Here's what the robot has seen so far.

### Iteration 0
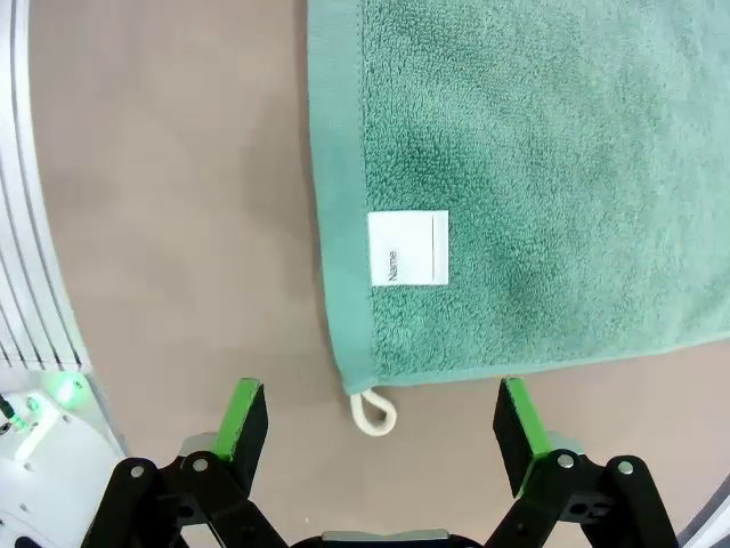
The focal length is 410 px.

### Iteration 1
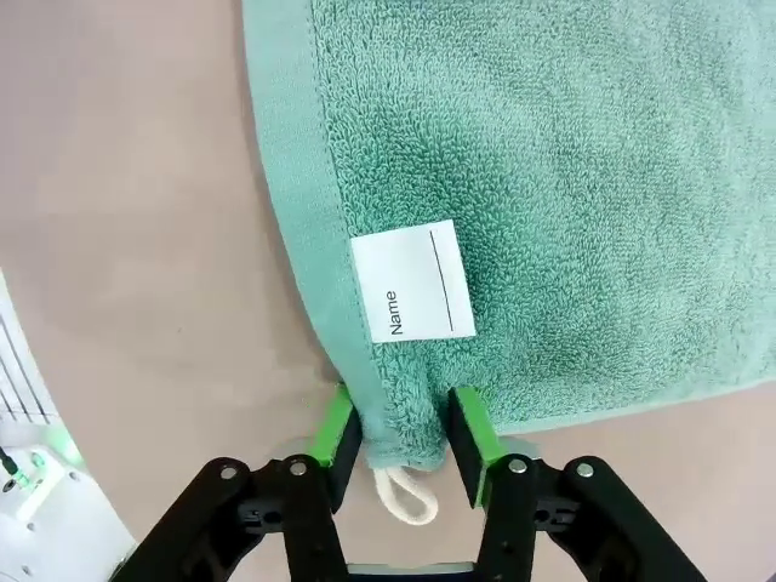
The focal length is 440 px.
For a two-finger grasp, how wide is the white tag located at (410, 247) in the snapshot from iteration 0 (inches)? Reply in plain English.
Roughly 1.2 inches.
